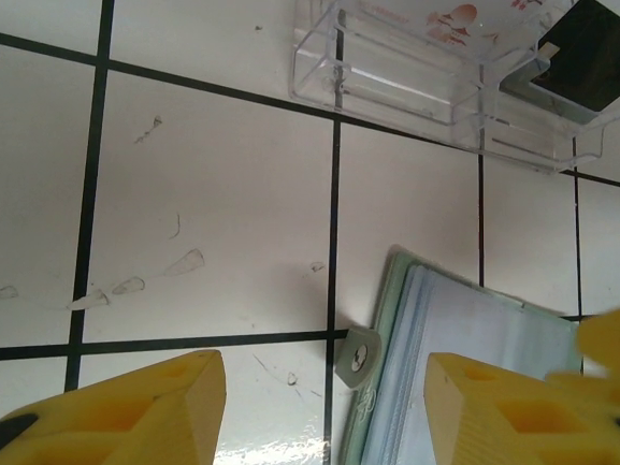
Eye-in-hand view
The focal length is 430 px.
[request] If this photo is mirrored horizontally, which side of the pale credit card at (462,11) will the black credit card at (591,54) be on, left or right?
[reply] left
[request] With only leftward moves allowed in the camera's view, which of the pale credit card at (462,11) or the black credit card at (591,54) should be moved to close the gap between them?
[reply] the black credit card
